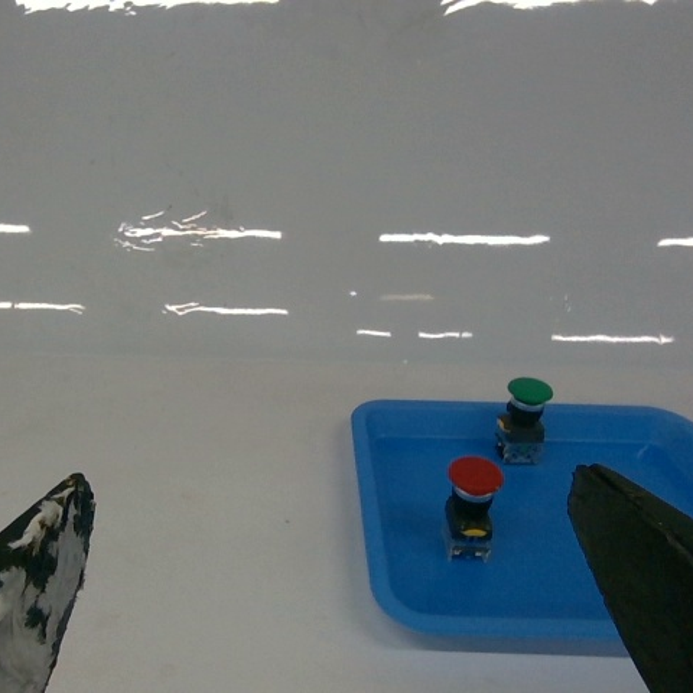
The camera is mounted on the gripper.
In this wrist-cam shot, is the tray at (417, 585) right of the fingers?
yes
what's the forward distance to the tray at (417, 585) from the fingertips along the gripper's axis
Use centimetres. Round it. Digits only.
20
